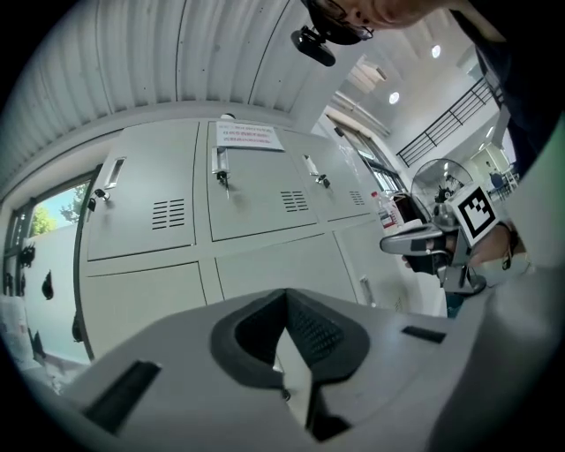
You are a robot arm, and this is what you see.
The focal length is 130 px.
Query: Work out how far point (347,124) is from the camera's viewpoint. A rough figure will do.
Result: 3525 mm
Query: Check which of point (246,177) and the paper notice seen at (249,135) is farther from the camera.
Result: the paper notice seen at (249,135)
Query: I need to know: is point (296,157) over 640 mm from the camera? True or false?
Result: false
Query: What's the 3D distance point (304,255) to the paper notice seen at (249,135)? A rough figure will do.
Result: 407 mm
